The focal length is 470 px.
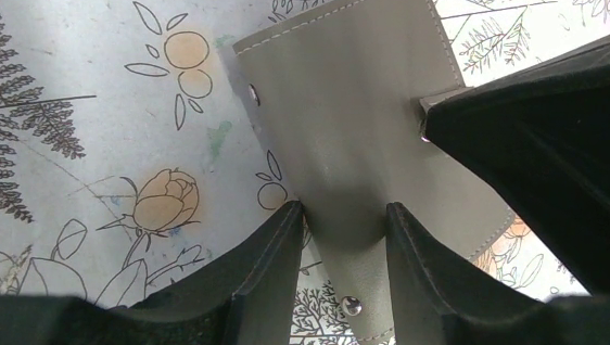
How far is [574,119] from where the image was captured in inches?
3.86

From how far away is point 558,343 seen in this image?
0.115 ft

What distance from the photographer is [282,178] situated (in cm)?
15.2

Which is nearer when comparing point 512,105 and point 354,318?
point 512,105

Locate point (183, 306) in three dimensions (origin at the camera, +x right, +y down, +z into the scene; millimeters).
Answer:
(-18, 20, 73)

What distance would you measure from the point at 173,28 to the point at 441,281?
101mm

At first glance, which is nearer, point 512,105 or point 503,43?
point 512,105

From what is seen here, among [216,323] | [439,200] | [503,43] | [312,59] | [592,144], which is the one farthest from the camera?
[503,43]

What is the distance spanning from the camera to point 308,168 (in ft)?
0.46

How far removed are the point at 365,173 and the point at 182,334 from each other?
0.341ft

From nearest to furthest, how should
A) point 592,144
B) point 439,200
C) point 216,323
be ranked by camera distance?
point 216,323 < point 592,144 < point 439,200

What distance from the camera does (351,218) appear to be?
0.483 ft

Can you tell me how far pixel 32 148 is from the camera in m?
0.12

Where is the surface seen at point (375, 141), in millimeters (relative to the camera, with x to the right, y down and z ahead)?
(23, -10, 147)

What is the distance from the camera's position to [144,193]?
13.3 cm

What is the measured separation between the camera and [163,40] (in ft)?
0.44

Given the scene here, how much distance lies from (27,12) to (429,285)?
0.377 feet

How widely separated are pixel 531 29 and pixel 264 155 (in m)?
0.15

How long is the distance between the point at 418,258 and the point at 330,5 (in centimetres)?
8.1

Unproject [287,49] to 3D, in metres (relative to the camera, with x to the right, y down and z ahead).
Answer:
(-0.005, -0.035, 0.133)

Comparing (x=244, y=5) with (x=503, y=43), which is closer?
(x=244, y=5)

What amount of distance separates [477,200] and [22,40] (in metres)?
0.15

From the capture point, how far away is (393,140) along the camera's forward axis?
0.491ft
